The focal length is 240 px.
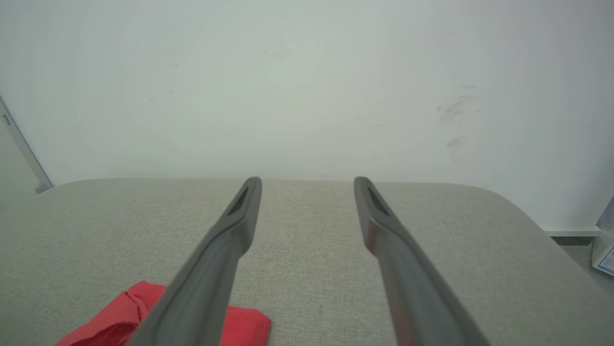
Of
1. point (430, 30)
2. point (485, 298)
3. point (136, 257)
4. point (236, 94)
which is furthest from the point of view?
point (236, 94)

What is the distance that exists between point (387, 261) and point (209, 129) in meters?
0.72

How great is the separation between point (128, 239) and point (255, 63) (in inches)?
18.75

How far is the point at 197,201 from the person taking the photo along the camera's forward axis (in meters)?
0.46

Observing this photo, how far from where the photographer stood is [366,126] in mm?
641

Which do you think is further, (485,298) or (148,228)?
(148,228)

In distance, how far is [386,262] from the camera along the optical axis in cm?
7.3

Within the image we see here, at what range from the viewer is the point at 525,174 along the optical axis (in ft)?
2.09

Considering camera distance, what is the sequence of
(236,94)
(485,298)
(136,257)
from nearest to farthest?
(485,298) < (136,257) < (236,94)

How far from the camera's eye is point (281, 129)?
2.209 feet

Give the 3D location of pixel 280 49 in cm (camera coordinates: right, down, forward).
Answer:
(-6.2, -29.6, 57.8)

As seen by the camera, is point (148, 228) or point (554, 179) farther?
point (554, 179)

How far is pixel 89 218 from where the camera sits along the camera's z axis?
0.42 metres

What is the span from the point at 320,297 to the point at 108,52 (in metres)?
0.82

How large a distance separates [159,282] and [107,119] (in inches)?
27.40

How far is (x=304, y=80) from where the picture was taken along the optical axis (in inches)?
23.79

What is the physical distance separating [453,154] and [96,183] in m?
0.97

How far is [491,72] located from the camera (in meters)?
0.54

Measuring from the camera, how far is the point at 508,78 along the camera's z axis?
1.758ft

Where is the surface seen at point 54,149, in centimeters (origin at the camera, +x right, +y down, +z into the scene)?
(-92.9, -7.3, 82.2)

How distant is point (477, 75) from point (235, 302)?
67.9 centimetres

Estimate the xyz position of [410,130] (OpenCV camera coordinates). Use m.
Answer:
(0.282, -0.105, 0.629)
